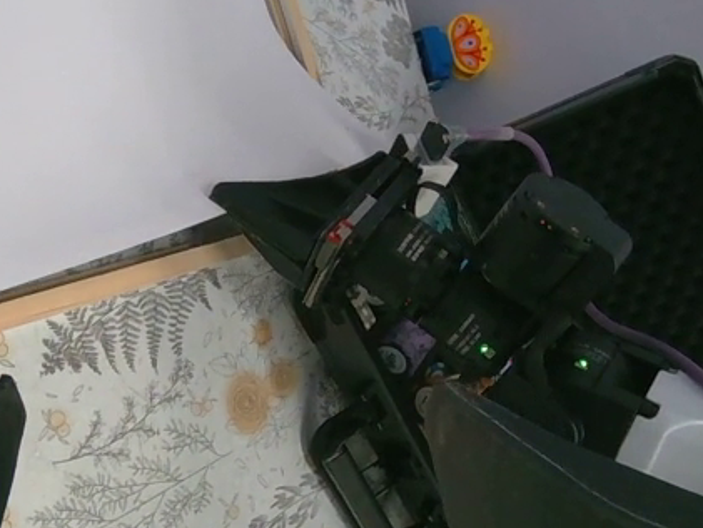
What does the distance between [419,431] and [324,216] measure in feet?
0.682

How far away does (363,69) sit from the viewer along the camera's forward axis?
0.721 m

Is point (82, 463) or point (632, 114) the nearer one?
point (82, 463)

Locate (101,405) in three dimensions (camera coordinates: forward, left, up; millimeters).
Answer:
(419, 153, -86)

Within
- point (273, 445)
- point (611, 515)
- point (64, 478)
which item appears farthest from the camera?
point (273, 445)

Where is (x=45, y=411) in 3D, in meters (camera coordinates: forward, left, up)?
(0.390, 0.176, -0.085)

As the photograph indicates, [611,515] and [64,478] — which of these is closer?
[611,515]

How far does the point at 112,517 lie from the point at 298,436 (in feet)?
0.565

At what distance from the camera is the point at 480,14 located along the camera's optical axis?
836mm

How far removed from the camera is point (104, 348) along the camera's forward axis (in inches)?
16.91

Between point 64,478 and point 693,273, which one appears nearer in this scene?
point 64,478

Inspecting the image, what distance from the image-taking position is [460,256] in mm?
455

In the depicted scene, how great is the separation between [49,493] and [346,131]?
415 mm

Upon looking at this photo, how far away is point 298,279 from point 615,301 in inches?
14.03

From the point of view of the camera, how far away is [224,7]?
0.579m

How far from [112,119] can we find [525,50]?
505 mm

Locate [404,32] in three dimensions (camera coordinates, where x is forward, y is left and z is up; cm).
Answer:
(79.6, -5.2, 24.5)

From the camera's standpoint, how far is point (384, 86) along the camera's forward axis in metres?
0.744

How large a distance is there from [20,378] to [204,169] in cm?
21.3

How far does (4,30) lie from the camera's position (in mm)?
418

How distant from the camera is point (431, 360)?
596 mm

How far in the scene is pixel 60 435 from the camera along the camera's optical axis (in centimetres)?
39.4

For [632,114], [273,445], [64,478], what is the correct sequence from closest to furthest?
[64,478]
[273,445]
[632,114]
